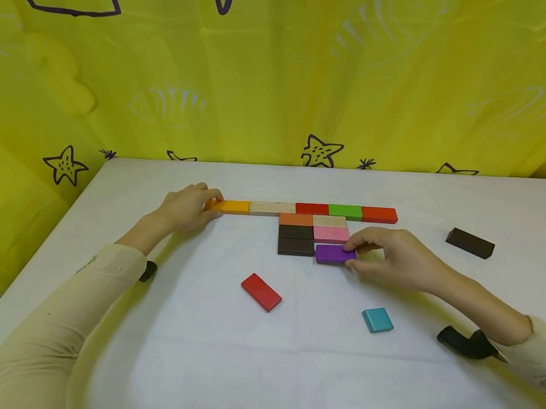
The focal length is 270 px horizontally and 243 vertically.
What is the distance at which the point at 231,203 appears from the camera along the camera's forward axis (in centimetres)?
52.5

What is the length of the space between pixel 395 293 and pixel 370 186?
9.49 inches

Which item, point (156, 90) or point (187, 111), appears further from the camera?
point (187, 111)

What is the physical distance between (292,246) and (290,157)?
239mm

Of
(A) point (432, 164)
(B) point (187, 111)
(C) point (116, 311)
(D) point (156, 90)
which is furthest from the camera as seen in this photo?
(A) point (432, 164)

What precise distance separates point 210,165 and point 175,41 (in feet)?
0.942

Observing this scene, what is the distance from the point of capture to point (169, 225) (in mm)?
399

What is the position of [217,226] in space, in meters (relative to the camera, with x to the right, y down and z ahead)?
(-0.104, 0.046, 0.497)

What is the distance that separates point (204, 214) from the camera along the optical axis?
492 mm

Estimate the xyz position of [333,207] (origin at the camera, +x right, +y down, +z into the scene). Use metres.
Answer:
(0.112, 0.006, 0.522)

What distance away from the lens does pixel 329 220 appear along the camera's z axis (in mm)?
502

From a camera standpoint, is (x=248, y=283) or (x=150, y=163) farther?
(x=150, y=163)

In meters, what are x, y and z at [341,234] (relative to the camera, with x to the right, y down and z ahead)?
(0.118, 0.057, 0.480)

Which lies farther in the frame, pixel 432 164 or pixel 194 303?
pixel 432 164

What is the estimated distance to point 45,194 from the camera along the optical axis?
0.503 metres

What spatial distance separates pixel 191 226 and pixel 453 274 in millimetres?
364

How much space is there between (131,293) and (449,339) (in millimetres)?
449

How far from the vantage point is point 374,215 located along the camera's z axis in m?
0.517

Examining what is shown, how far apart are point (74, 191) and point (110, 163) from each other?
0.109m

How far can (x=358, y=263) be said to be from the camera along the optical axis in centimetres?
41.2

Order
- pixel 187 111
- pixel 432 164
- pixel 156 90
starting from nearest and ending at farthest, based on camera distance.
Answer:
pixel 156 90 < pixel 187 111 < pixel 432 164

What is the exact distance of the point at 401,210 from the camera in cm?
52.7

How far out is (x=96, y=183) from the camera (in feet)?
1.834
